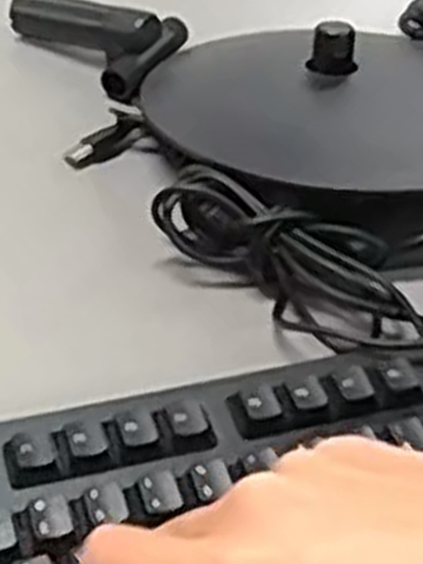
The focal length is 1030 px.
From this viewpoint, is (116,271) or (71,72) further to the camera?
(71,72)

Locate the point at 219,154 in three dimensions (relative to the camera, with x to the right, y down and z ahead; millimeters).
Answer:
(4, -72, 582)

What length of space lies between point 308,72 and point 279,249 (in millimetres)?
148

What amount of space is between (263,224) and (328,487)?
7.69 inches

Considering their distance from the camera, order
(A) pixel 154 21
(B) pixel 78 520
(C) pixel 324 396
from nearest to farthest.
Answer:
(B) pixel 78 520, (C) pixel 324 396, (A) pixel 154 21

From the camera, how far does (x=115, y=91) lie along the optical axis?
57.2cm

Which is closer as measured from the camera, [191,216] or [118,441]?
[118,441]

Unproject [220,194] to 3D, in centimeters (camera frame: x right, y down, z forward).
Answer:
(0.4, -3.9, 46.4)

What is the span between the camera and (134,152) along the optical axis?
547 millimetres

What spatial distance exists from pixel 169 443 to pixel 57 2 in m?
0.317

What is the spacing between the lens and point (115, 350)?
453mm

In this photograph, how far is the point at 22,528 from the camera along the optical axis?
35.1 centimetres

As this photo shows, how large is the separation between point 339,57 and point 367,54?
0.154 feet

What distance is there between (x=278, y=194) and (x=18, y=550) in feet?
0.682

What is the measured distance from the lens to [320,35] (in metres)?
0.554

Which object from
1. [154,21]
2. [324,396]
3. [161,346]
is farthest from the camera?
[154,21]

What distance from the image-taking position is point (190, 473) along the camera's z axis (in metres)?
0.370

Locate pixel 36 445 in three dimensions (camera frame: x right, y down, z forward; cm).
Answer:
(-6.1, 5.7, 36.6)

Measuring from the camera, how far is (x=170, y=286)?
1.577 ft

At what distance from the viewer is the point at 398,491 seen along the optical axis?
10.97 inches

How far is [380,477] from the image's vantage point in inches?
11.25

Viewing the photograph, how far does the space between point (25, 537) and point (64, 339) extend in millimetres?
121
